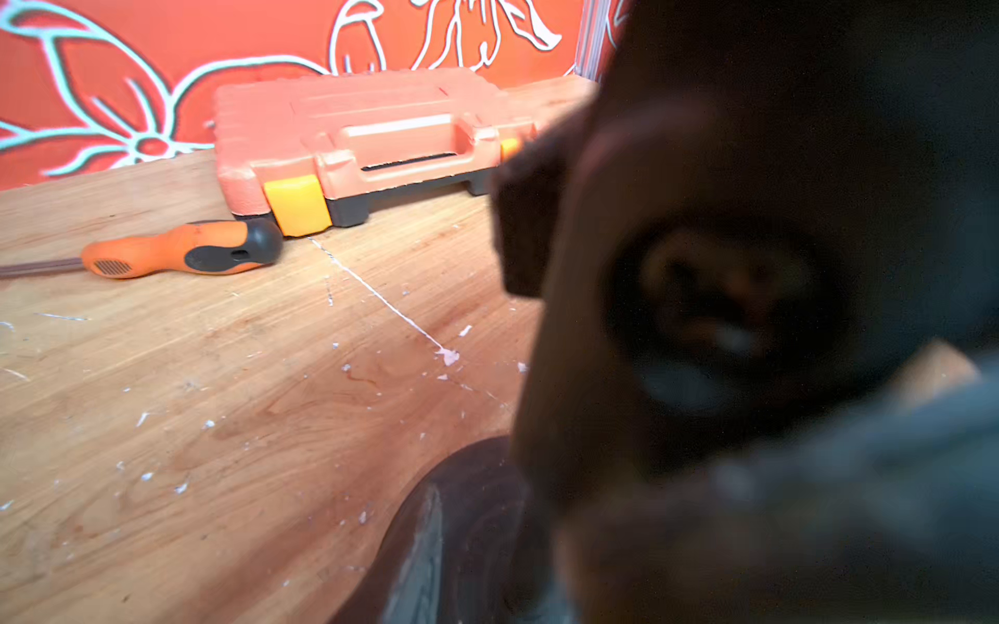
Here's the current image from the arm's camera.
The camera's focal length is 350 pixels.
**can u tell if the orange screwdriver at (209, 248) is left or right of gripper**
left

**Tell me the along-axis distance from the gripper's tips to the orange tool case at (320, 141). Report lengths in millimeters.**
224 millimeters

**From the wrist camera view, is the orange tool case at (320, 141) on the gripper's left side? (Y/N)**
Y

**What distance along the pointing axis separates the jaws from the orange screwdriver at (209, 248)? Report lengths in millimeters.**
151 millimeters

